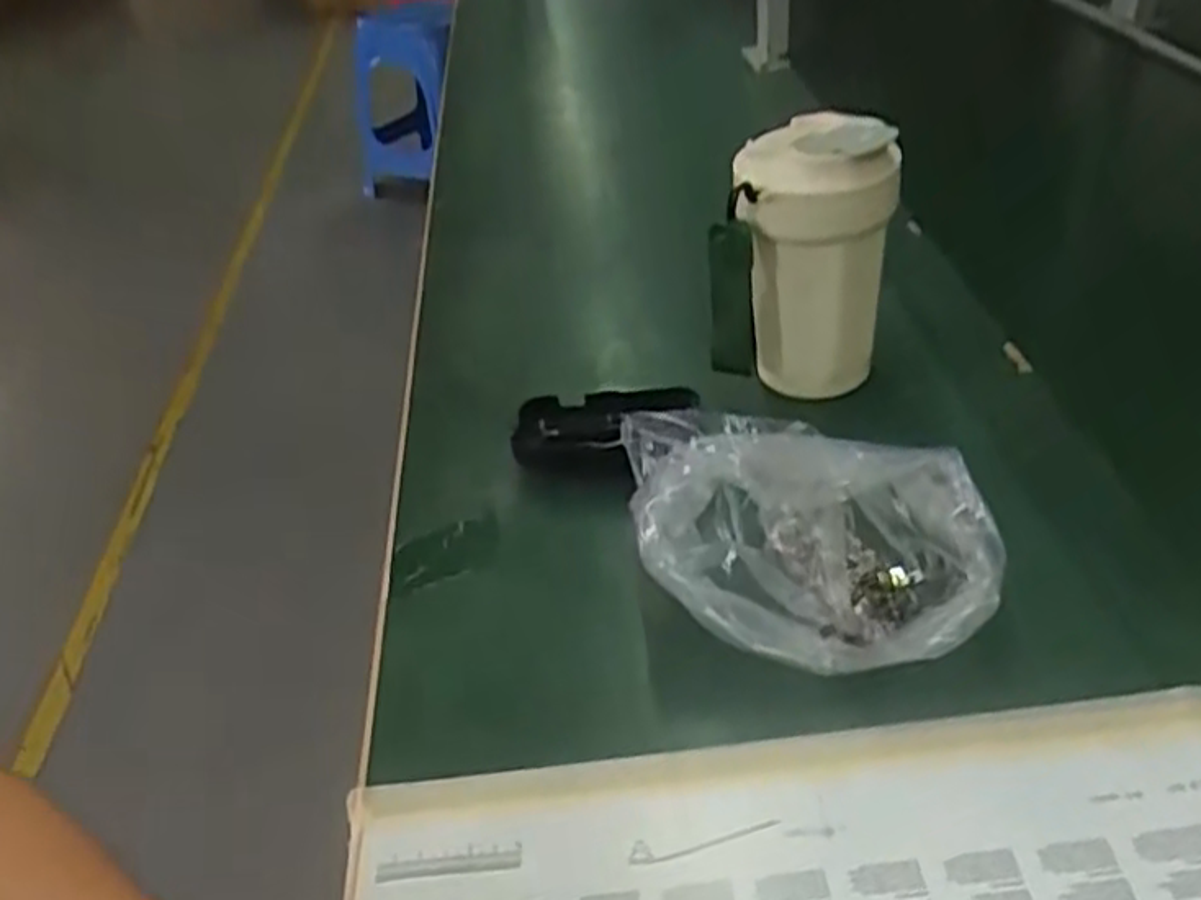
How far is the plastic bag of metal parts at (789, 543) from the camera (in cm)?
47.4
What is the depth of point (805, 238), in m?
0.534
